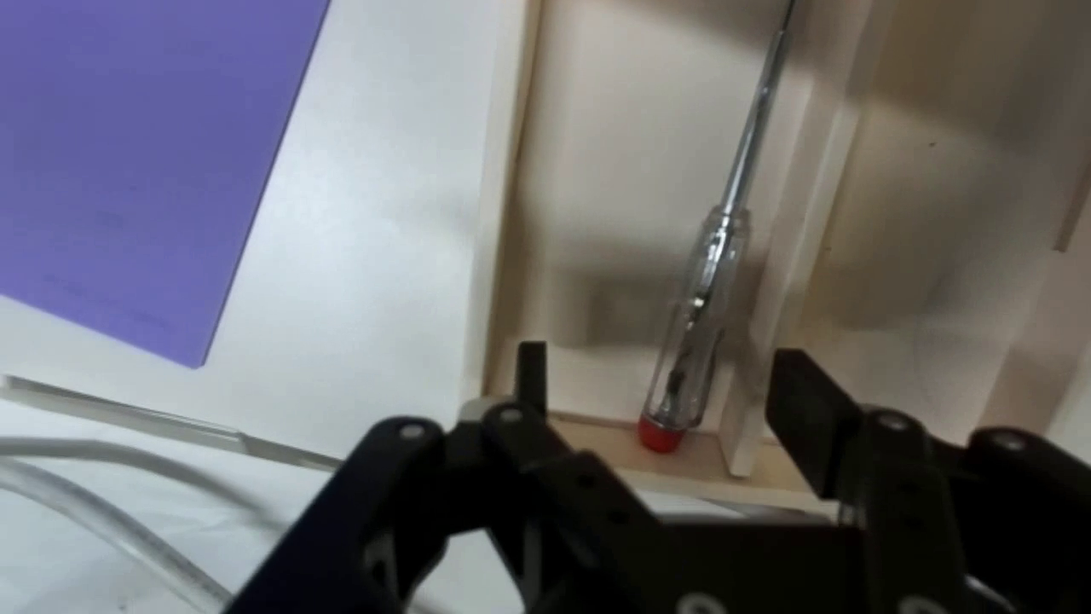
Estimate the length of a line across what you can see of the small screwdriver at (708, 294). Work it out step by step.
True size ≈ 13.0 cm
Edge pixels: (660, 452), (786, 43)
Size in pixels = √((786 − 660)² + (452 − 43)²) = 428 px
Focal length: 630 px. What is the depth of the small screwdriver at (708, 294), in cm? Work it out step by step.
Depth = focal length × true size ÷ size in pixels = 630 × 13.0 ÷ 428 = 19.1 cm
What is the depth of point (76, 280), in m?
0.194
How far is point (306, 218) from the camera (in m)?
0.190
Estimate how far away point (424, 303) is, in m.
0.200
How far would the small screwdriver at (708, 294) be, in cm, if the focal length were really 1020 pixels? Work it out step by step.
Depth = focal length × true size ÷ size in pixels = 1020 × 13.0 ÷ 428 = 31.0 cm
